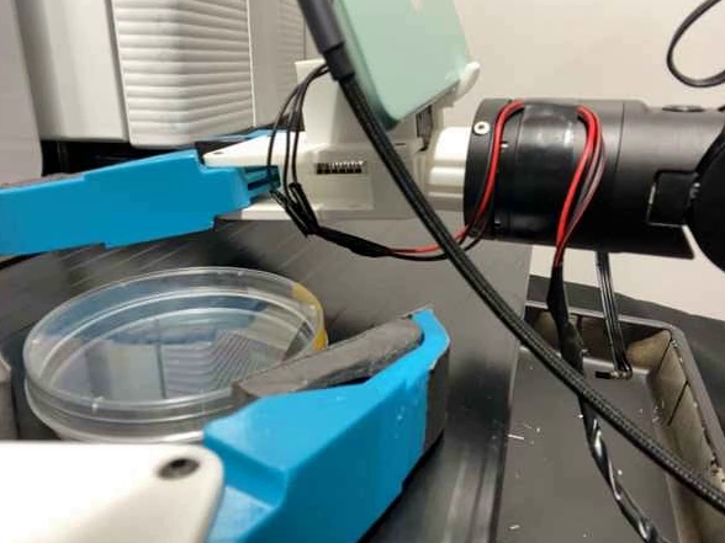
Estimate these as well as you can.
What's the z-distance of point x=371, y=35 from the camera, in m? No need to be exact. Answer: 0.14
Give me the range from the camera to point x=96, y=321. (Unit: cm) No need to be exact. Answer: 20
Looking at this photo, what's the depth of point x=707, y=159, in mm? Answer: 175
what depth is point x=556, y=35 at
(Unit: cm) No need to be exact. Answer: 59
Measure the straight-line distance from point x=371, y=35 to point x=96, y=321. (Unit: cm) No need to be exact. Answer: 14
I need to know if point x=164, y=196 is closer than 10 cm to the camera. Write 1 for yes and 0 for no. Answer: 0
